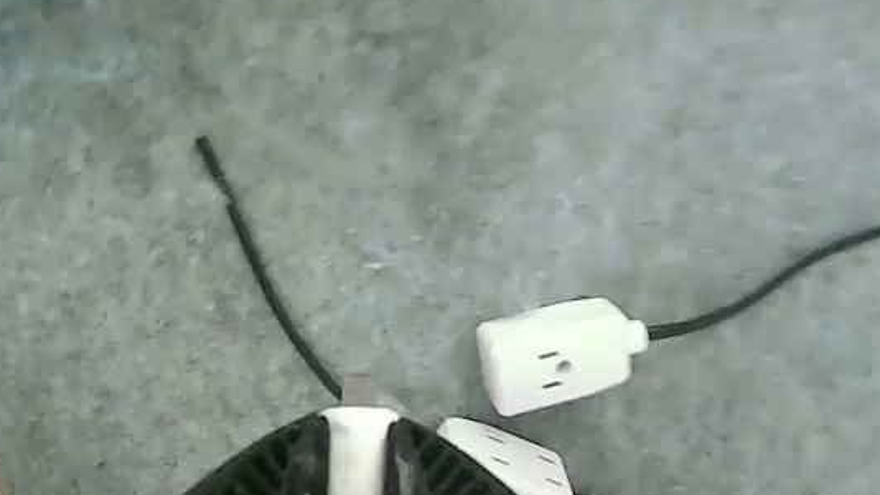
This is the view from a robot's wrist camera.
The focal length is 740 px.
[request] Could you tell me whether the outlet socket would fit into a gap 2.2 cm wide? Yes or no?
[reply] No
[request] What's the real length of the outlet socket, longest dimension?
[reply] 6.3 cm
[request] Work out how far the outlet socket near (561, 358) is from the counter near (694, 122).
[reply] 9.4 cm
